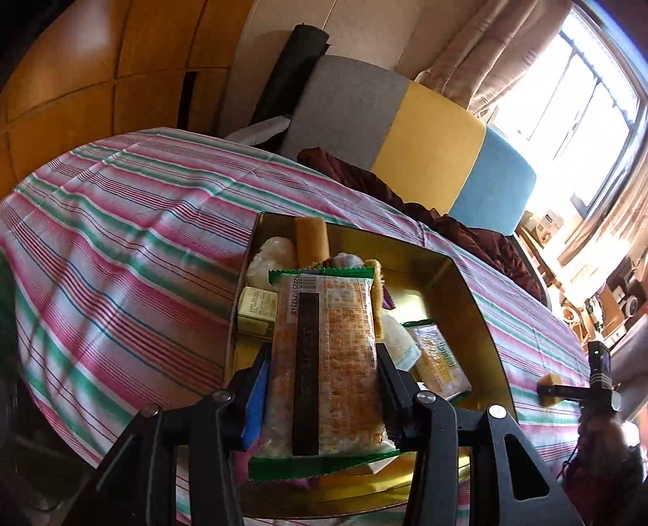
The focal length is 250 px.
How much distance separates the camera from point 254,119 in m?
0.925

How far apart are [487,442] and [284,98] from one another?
117.7cm

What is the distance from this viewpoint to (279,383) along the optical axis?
9.5 centimetres

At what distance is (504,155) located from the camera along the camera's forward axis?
767 millimetres

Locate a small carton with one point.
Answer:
[257, 310]

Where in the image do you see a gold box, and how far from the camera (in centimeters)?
(482, 324), 25.9 centimeters

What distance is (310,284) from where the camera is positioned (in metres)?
0.134

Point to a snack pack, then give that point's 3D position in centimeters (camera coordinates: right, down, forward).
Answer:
(440,364), at (12.4, 8.7, 23.3)

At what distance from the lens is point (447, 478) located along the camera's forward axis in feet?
0.137

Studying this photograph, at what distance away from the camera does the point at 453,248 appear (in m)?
0.485

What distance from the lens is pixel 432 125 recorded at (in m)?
0.772

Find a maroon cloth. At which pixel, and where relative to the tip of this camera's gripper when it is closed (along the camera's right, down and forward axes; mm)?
[446, 223], offset (282, -172, 377)

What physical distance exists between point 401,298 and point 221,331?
224mm

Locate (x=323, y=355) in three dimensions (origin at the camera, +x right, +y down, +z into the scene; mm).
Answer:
(0, 32, 106)

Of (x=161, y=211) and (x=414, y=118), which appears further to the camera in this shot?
(x=414, y=118)

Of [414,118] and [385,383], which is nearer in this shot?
[385,383]

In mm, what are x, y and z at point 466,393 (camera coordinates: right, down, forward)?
(157, 120, 219)

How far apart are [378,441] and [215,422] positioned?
0.198ft

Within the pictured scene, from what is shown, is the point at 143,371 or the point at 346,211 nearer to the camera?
the point at 143,371

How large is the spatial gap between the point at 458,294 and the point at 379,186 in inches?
14.33

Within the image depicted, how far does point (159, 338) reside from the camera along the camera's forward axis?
18.4cm
